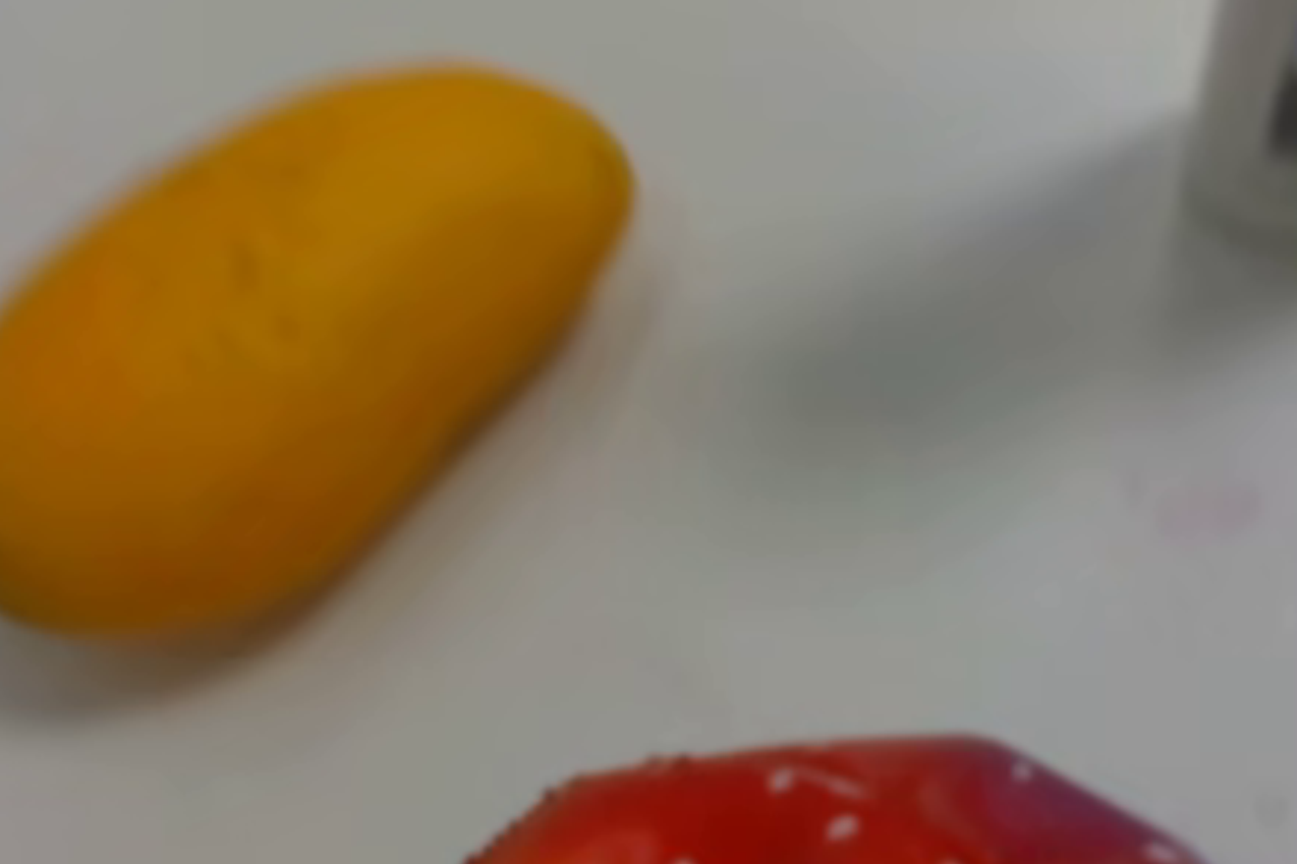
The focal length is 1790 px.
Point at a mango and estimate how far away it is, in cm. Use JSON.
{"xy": [257, 346], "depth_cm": 24.9}
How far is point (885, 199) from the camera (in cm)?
30.4
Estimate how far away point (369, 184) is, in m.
0.255
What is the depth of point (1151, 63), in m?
0.306
